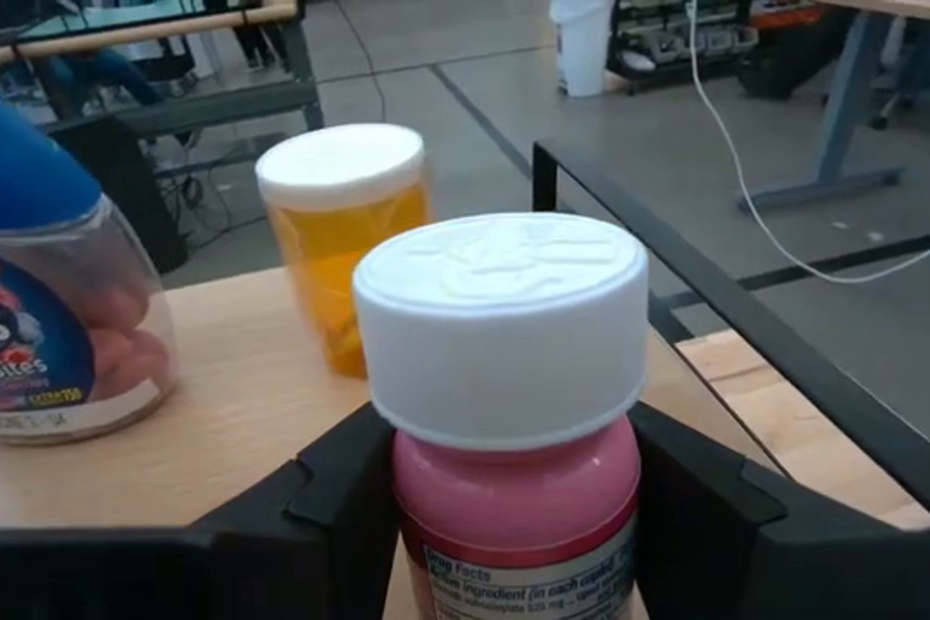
Prompt: If the image were displayed upside down on a monitor, which of the pink bottle at 510,465 or the blue-capped jar at 12,295 would a viewer see further up the screen?
Response: the pink bottle

Prompt: Suppose the image is cut in two down the middle and only the left piece is saved. Is the blue-capped jar at 12,295 in the saved piece?
Response: yes

Prompt: After a vertical flip of this frame, where would the blue-capped jar at 12,295 appear: left or right?
Response: left

Prompt: From the camera's viewpoint, should the pink bottle at 510,465 be moved left or right to close the sideways gap to the orange bottle at 345,233?
Response: left

Prompt: Would a person facing the camera see the orange bottle at 345,233 to the right of the pink bottle at 510,465?
Response: yes

Prompt: If both were identical tools, which would look larger to this wrist camera, the pink bottle at 510,465 or the orange bottle at 345,233?
Response: the pink bottle

